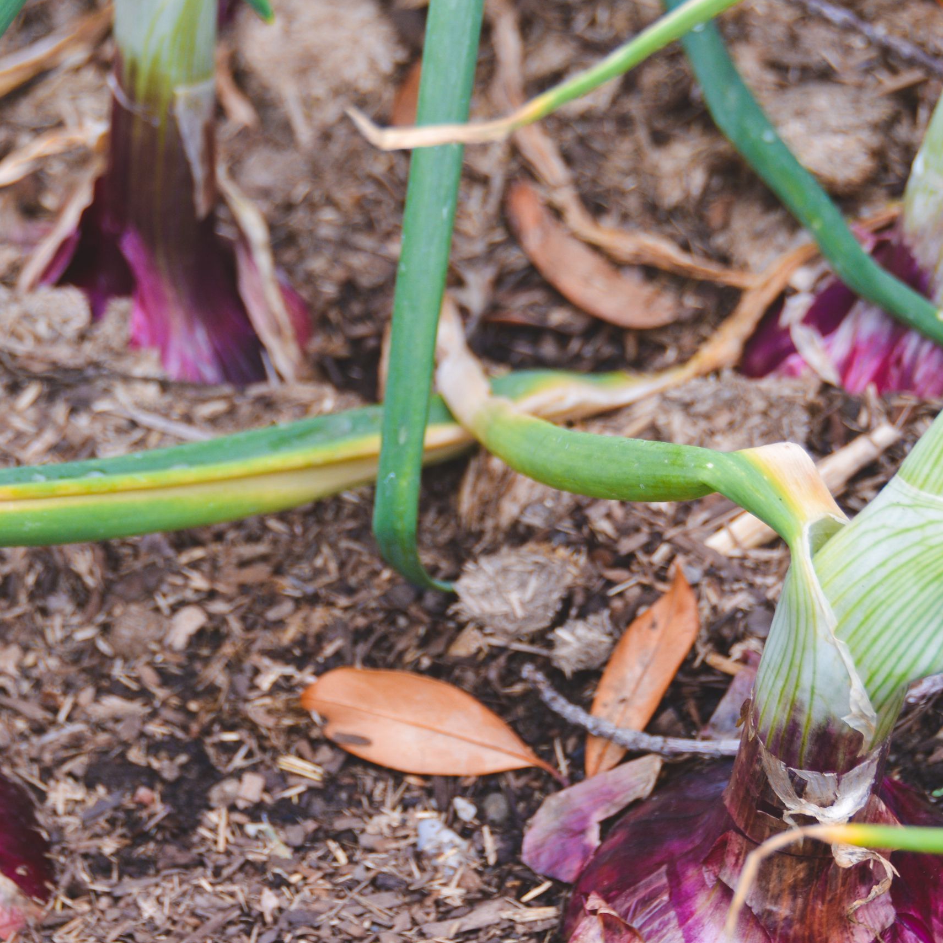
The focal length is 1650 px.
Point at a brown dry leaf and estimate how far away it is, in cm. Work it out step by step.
Location: (415, 724)
Opposite edges: (304, 692), (558, 773)
Span in the image = √((558 − 304)² + (773 − 692)²) = 267 px
Actual span ≈ 5.7 cm
Distance = focal length × actual span / span in the image = 1650 × 5.7 / 267 = 35.2 cm
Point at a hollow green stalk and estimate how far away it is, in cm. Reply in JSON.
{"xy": [168, 475], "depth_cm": 32.5}
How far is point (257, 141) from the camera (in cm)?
47.3
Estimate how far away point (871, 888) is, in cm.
27.8
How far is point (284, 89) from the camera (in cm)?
47.6
